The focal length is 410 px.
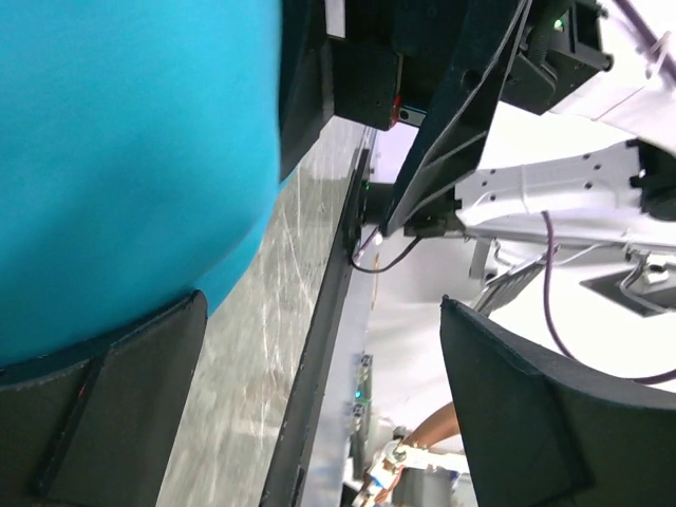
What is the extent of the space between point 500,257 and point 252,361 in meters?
0.90

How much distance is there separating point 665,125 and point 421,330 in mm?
1089

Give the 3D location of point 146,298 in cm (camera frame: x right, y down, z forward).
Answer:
(-5.6, 1.2, 12.1)

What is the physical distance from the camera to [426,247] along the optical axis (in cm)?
113.5

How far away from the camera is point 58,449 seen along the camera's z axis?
0.239ft

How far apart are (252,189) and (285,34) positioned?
0.10 meters

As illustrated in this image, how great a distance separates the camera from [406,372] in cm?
148.7

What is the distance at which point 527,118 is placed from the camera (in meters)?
0.76

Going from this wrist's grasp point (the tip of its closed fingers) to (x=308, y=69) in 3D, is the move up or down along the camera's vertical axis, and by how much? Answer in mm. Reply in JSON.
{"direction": "up", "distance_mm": 114}

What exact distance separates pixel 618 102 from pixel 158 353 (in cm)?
35.3

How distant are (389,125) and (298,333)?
7.33 inches

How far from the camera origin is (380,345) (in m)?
1.46

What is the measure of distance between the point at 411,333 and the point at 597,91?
3.768 feet

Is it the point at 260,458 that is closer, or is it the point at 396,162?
the point at 260,458

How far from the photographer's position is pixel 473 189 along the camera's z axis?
20.32 inches

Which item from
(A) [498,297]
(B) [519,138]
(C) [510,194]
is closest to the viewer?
(C) [510,194]

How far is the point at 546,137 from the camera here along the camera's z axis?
77.4cm

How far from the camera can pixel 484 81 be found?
191 millimetres

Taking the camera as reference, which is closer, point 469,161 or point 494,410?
point 494,410

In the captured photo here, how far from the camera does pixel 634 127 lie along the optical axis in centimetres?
33.1

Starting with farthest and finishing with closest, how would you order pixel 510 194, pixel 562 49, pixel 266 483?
pixel 510 194, pixel 266 483, pixel 562 49

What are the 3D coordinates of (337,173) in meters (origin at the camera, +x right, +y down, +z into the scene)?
(0.001, -0.090, 0.453)

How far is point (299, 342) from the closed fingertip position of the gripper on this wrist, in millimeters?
216

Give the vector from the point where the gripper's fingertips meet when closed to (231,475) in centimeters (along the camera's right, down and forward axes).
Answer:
(-5.3, 10.5, 8.0)

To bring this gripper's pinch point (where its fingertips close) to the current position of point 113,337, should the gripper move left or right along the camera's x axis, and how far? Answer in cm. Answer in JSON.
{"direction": "left", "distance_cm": 4.8}

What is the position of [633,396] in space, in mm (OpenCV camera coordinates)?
(46, 22, 63)

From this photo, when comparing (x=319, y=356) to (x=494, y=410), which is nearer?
(x=494, y=410)
